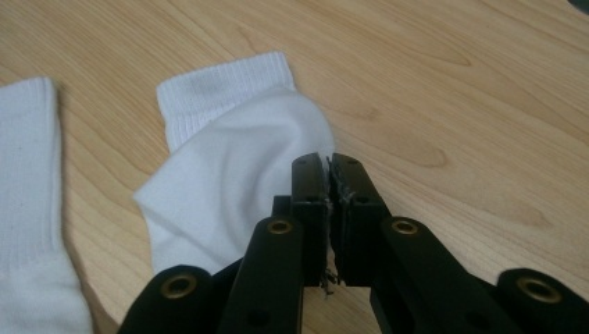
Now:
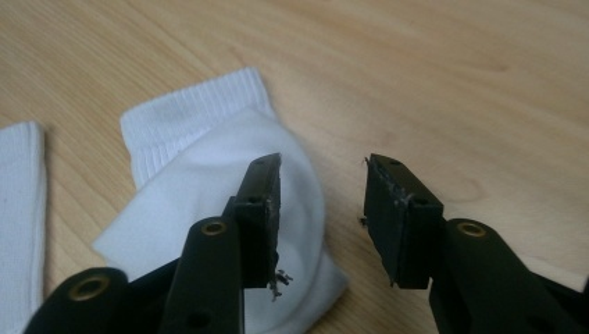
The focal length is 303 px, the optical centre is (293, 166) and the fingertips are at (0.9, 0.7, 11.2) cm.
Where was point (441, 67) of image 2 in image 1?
[419, 58]
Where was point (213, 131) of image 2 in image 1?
[242, 105]
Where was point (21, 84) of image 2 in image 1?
[29, 43]
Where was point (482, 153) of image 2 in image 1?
[449, 129]
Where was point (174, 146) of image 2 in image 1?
[205, 116]
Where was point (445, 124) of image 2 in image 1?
[420, 104]
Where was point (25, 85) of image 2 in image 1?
[33, 44]
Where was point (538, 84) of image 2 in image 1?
[495, 78]
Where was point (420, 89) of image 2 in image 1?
[401, 75]
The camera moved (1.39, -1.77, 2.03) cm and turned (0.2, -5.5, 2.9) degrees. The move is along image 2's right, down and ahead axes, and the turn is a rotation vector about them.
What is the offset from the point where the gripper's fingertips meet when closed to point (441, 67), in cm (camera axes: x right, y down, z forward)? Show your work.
Match in image 1: (419, 58)
Lens distortion: small
With the camera's turn undone = (419, 58) rotated by (-0.2, 5.5, -2.9) degrees = (448, 47)
Shift in y = 47 - 67 = -20 px
Pixels from centre = 47 - 166 = -119 px
Depth = (focal length * move down - pixels from centre * move ahead) / shift = (303 * (-1.77) - (-119) * 2.03) / (-20) = (-536.31 - (-241.57)) / (-20) = -294.74 / (-20) = 14.7 cm
Right of the camera = (x - centre x) * depth / focal length = (441 - 293) * 14.7 / 303 = 7.2 cm
Down from the camera = (y - centre y) * depth / focal length = (67 - 166) * 14.7 / 303 = -4.8 cm
From the fingertips = (right, down, depth) - fingertips = (7.2, -4.8, 14.7) - (0.9, 0.7, 11.2) = (6.3, -5.5, 3.5) cm
Would closing now pinch that exact spot? no
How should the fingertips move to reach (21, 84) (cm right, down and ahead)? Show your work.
Match in image 1: (29, 43)
Lens distortion: small
With the camera's turn undone = (29, 43) rotated by (-0.2, 5.5, -2.9) degrees = (71, 65)
Shift in x = 71 - 21 = 50 px
Pixels from centre = 71 - 293 = -222 px
Depth = (focal length * move right - pixels from centre * move ahead) / shift = (303 * 1.39 - (-222) * 2.03) / 50 = (421.17 - (-450.66)) / 50 = 871.83 / 50 = 17.4 cm
Right of the camera ~ -15.8 cm
Down from the camera ~ -4.8 cm
From the fingertips = (right, down, depth) - fingertips = (-15.8, -4.8, 17.4) - (0.9, 0.7, 11.2) = (-16.7, -5.5, 6.2) cm
Would closing now pinch that exact spot? no
